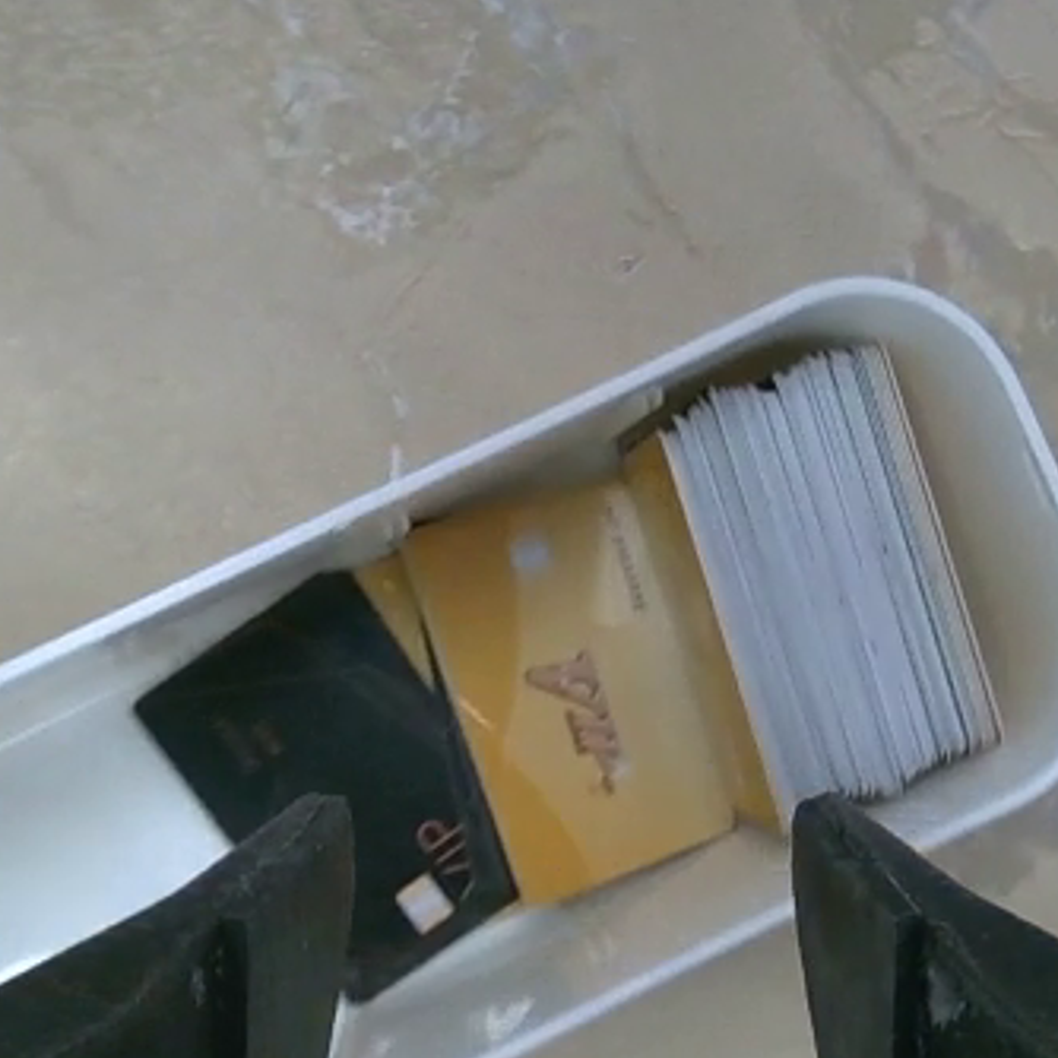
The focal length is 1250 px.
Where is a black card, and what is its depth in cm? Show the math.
Position in the image: (312, 701)
Opposite edges: (239, 632), (464, 931)
Span in the image = sqrt((464 - 239)^2 + (931 - 632)^2) = 374 px
Physical span ≈ 8.4 cm
Depth = focal length * physical span / span in the image = 1250 * 8.4 / 374 = 28.1 cm
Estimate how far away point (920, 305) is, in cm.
22.6
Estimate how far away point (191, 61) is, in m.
0.280
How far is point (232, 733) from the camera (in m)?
0.278
